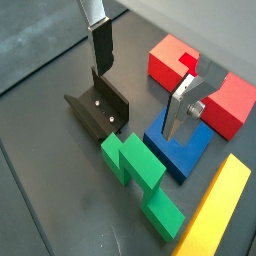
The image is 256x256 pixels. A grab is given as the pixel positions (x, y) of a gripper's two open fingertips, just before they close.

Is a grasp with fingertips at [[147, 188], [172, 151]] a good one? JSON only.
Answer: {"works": false, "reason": "finger_hits_object"}

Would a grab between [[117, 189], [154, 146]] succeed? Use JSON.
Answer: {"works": true}

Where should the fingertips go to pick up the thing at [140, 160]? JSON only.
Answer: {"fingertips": [[125, 192], [153, 150]]}

